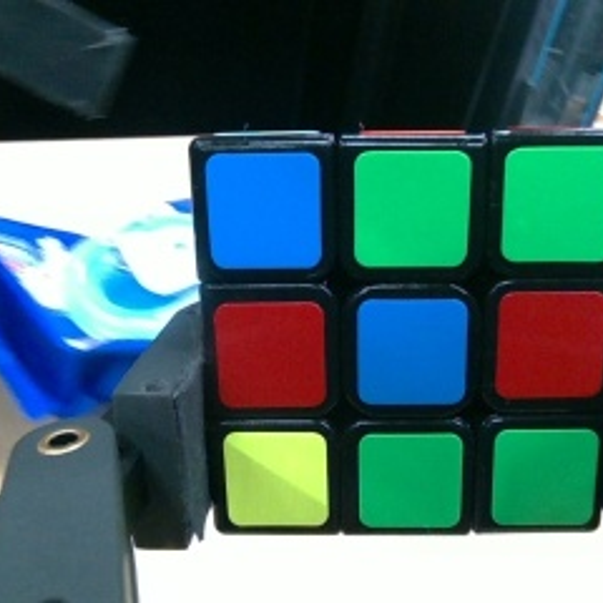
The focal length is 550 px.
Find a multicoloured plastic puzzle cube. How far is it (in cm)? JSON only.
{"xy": [410, 255], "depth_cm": 7.6}
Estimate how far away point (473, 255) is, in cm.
7.6
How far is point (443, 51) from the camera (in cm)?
133.4
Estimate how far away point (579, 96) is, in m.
1.72
